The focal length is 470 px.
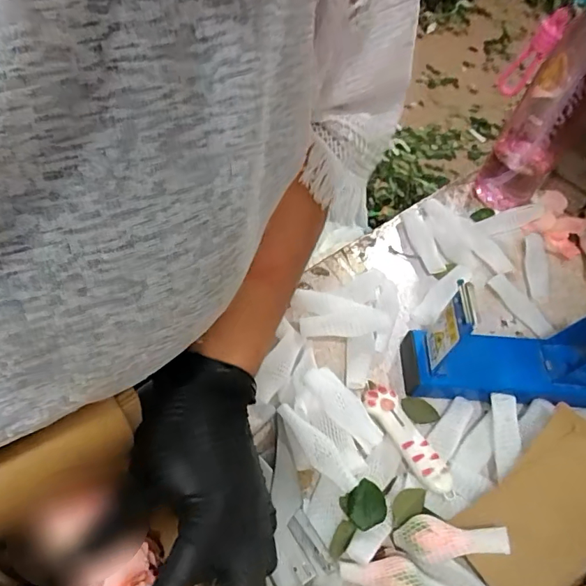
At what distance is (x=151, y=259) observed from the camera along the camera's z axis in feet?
0.51

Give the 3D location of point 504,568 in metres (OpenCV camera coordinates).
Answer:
(0.166, 0.218, 0.363)

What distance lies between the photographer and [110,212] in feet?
0.46

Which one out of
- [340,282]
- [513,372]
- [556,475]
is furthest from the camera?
[340,282]

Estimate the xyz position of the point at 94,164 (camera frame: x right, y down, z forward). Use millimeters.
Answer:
(-57, -36, 136)

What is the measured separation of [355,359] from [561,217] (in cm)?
36.6

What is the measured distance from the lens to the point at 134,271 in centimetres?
15.2

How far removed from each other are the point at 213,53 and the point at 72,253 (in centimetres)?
7.7

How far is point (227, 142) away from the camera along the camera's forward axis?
0.17 meters

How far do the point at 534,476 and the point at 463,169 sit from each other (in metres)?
2.09

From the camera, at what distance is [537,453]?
41.1cm

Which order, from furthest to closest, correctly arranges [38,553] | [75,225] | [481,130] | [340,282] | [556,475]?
1. [481,130]
2. [340,282]
3. [556,475]
4. [38,553]
5. [75,225]

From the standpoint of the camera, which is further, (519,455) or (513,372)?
(513,372)

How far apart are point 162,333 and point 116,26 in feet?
0.31

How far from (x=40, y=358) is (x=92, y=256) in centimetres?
3.7

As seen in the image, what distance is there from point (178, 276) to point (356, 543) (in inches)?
11.42

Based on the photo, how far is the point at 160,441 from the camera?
0.779 feet

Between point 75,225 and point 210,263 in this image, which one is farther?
point 210,263

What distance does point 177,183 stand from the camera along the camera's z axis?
0.16 metres

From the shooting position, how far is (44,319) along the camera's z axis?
137 millimetres

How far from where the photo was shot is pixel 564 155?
0.61 metres

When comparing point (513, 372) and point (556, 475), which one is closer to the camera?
point (556, 475)

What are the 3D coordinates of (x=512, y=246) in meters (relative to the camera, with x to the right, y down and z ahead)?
(0.262, -0.051, 0.606)
